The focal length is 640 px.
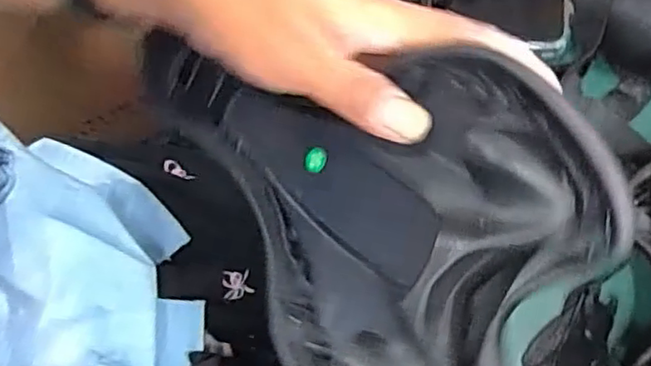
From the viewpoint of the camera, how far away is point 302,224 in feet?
0.934

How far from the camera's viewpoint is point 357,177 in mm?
273

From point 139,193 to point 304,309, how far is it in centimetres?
26.8

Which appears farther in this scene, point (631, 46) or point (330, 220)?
point (631, 46)

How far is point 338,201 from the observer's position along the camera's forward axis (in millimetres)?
277

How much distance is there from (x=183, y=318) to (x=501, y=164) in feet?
1.138

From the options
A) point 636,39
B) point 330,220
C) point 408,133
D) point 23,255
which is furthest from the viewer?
point 23,255

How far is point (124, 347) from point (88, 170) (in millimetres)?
145

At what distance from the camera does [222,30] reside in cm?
24.7

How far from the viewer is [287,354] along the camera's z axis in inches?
10.68

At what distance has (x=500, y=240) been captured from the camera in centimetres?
21.6

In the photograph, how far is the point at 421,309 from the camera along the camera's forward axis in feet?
0.743

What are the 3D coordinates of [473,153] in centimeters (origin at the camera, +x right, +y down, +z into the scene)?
(5.1, -1.0, 21.9)

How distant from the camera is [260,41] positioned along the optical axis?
0.802 ft

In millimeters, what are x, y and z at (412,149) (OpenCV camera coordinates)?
(34, -13, 247)

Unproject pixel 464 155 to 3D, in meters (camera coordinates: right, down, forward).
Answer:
(0.048, -0.010, 0.221)

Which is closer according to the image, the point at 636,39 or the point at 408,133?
the point at 408,133

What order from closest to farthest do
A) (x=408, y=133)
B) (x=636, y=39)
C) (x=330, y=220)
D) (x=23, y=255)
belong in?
(x=408, y=133)
(x=330, y=220)
(x=636, y=39)
(x=23, y=255)

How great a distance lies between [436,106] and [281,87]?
0.062m

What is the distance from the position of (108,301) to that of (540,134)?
0.303 meters

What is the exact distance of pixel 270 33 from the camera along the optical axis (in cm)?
24.3

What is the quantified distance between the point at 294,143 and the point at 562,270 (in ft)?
0.433
